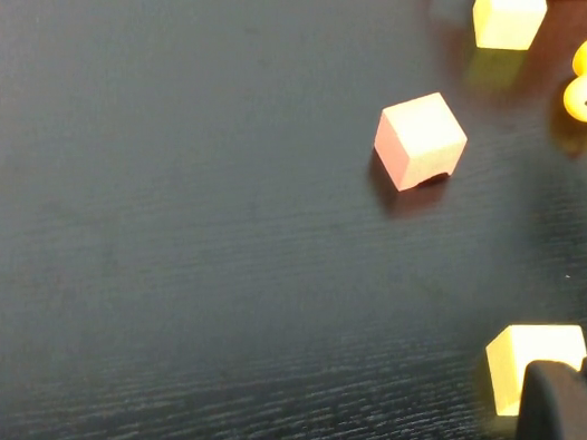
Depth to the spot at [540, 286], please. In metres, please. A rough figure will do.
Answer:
About 0.38 m.
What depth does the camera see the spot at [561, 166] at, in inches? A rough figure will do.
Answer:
Close to 17 in.
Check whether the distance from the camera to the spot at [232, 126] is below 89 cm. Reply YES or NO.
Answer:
YES
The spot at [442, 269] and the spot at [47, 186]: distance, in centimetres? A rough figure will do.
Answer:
Around 24 cm.
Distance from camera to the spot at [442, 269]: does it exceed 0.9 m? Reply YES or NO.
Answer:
NO
